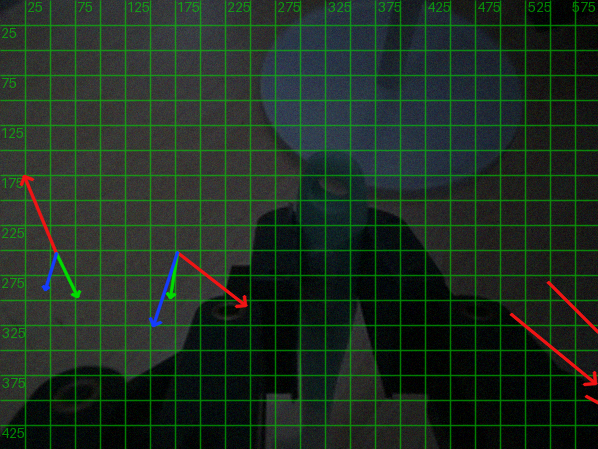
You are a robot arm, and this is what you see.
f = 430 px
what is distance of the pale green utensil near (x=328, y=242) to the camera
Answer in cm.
It's 9.7 centimeters away.
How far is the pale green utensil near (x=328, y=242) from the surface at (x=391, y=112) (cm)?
Just about 26.0 centimeters.
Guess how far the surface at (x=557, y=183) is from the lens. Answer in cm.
Looks like 31.3 centimeters.
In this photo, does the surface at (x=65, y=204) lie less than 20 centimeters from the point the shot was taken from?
no
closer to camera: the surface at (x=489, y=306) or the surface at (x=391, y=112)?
That would be the surface at (x=489, y=306).
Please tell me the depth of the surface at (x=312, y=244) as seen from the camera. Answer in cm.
Its depth is about 9.9 centimeters.
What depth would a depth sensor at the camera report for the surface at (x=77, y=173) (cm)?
It's about 31.7 centimeters away.
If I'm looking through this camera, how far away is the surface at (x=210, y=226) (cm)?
29.7 centimeters, roughly.
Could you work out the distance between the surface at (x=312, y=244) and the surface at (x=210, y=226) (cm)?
Estimated: 20.8 centimeters.
